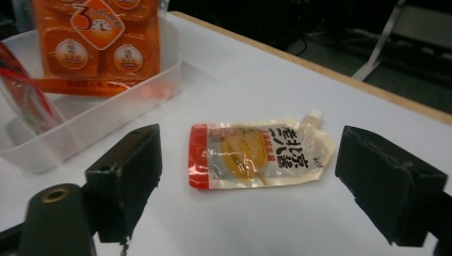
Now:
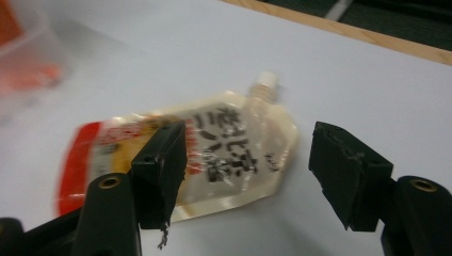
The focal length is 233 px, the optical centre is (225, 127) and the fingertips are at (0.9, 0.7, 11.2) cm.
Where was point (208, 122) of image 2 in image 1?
[278, 134]
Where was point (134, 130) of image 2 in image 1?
[231, 131]
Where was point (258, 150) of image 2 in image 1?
[309, 155]
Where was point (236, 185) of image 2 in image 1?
[295, 172]
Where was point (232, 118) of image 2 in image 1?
[292, 134]
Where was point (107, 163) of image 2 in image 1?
[218, 147]
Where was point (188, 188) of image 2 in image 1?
[266, 168]
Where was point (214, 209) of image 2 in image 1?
[281, 183]
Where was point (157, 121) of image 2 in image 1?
[245, 128]
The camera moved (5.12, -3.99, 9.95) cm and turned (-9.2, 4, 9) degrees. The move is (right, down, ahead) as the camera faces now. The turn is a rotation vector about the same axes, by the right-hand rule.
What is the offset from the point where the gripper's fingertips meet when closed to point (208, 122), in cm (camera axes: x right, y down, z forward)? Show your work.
Match in image 1: (278, 134)
Lens distortion: small
With the camera's turn undone = (278, 134) rotated by (9.2, -4, -9) degrees = (259, 90)
Disparity in x = 259 - 208 = 51 px
Pixels from centre = 259 - 225 = 34 px
Depth = (focal length * move right - pixels from centre * move ahead) / disparity = (233 * 5.12 - 34 * 9.95) / 51 = (1192.96 - 338.3) / 51 = 854.66 / 51 = 16.8 cm
Right of the camera = (x - centre x) * depth / focal length = (208 - 225) * 16.8 / 233 = -1.2 cm
Down from the camera = (y - centre y) * depth / focal length = (122 - 127) * 16.8 / 233 = -0.4 cm
Offset = (right, down, depth) - fingertips = (-1.2, -0.4, 16.8) - (0.9, 0.7, 11.2) = (-2.1, -1.1, 5.6) cm
Between the fingers? no
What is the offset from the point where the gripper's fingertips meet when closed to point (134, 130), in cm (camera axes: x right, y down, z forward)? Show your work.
Match in image 1: (231, 131)
Lens distortion: small
With the camera's turn undone = (231, 131) rotated by (9.2, -4, -9) degrees = (212, 94)
Disparity in x = 212 - 134 = 78 px
Pixels from centre = 212 - 225 = -13 px
Depth = (focal length * move right - pixels from centre * move ahead) / disparity = (233 * 5.12 - (-13) * 9.95) / 78 = (1192.96 - (-129.35)) / 78 = 1322.31 / 78 = 17.0 cm
Right of the camera = (x - centre x) * depth / focal length = (134 - 225) * 17.0 / 233 = -6.6 cm
Down from the camera = (y - centre y) * depth / focal length = (130 - 127) * 17.0 / 233 = 0.2 cm
Offset = (right, down, depth) - fingertips = (-6.6, 0.2, 17.0) - (0.9, 0.7, 11.2) = (-7.5, -0.5, 5.8) cm
Between the fingers? no
